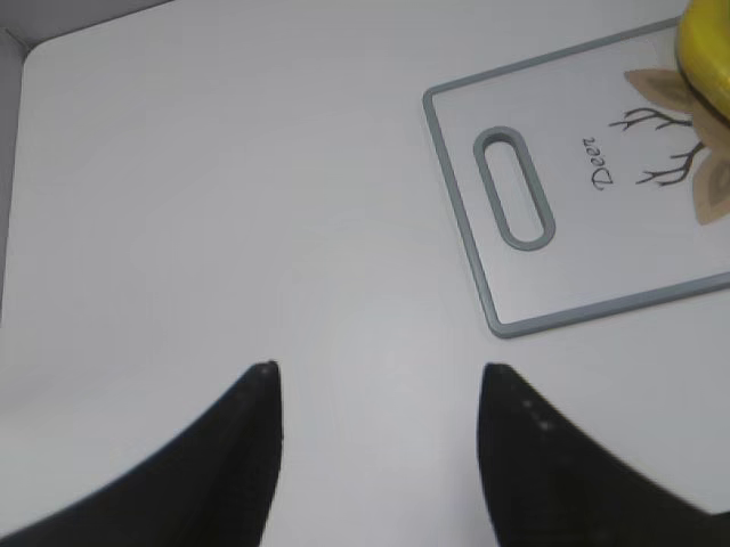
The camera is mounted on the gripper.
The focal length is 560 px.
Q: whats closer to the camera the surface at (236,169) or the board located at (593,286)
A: board located at (593,286)
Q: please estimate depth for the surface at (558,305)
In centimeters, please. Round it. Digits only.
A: 39
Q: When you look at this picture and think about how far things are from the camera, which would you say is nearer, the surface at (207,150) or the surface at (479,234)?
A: surface at (479,234)
